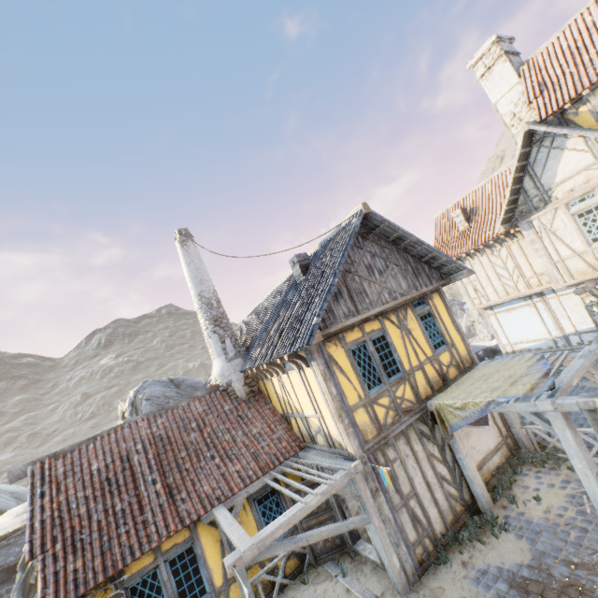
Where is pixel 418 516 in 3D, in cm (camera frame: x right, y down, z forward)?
(292, 533, 734)

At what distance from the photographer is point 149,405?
622 inches

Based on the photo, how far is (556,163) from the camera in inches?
429

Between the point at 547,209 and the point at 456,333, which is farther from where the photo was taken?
the point at 547,209

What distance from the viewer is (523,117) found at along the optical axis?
12805 mm

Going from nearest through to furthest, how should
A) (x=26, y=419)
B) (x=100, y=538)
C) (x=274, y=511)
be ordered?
(x=100, y=538) < (x=274, y=511) < (x=26, y=419)

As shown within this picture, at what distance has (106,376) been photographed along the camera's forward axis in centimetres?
7619

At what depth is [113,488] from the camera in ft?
26.4

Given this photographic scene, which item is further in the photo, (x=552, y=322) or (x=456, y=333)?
(x=552, y=322)

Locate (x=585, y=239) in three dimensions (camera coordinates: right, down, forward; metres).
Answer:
(10.19, -2.11, 10.64)

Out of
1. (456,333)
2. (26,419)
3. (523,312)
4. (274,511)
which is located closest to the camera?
(274,511)

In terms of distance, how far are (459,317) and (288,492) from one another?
4892 cm

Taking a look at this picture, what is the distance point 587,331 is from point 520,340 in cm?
277

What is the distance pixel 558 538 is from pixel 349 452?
4.63 metres

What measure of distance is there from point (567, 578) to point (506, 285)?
38.6 feet

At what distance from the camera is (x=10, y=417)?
6203 centimetres

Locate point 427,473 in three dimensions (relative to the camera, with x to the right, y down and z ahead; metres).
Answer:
(3.38, 4.58, 7.86)

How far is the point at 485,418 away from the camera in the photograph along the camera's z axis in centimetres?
910

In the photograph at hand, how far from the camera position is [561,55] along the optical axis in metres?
11.0

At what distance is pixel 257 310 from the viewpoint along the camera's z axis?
51.4 feet

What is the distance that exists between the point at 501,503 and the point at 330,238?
29.1ft

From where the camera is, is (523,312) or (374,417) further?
(523,312)

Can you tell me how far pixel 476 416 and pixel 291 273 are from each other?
8.14 meters
